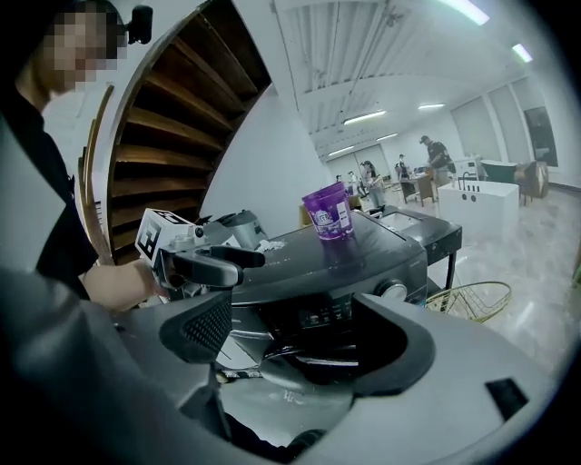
Q: Can you measure the level control panel at (327, 313) to the spot at pixel (187, 141)?
A: Straight line: 157.5 centimetres.
Q: Ranking the level control panel at (327, 313) and the spot at pixel (187, 141) by distance from the camera, which comes out farther?
A: The spot at pixel (187, 141), by depth.
Q: What distance separates the spot at pixel (327, 206) from the camera?
A: I'd estimate 42.1 centimetres.
Q: How far is the spot at pixel (385, 226) from me, looking through this camera?
A: 37.3 centimetres, roughly.
Q: Calculate the distance from the spot at pixel (327, 206) to the spot at pixel (205, 222).
A: That's roughly 66.7 centimetres.
Q: depth of the spot at pixel (363, 224)
A: It's about 46.4 centimetres away.
Q: Work out how far the spot at pixel (205, 222) is from the camera's viewpoint.
A: The camera is 70.8 centimetres from the spot at pixel (205, 222).
Q: How far from the camera would you say the spot at pixel (175, 259) is?
A: Its depth is about 14.6 centimetres.
